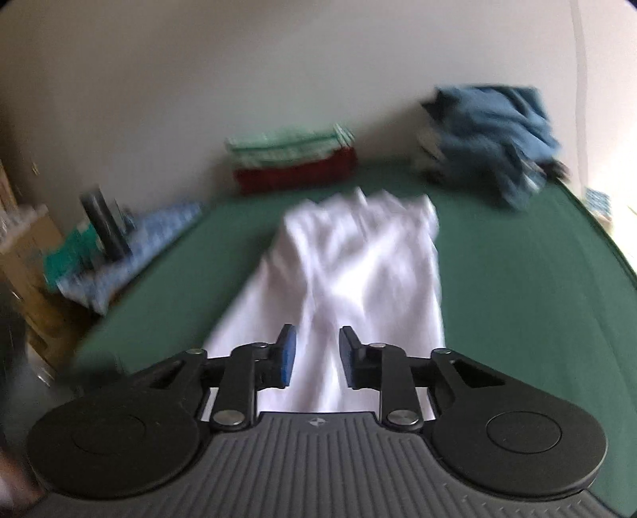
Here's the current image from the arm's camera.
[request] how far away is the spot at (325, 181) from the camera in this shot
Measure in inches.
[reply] 23.3 inches.
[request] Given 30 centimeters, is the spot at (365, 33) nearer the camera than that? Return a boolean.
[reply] False
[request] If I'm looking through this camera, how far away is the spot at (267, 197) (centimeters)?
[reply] 65.0 centimeters.
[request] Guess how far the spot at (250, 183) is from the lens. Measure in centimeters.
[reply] 64.0 centimeters.
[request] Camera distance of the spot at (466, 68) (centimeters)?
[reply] 48.3 centimeters.
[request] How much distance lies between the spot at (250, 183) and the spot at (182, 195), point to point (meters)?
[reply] 0.389 meters.
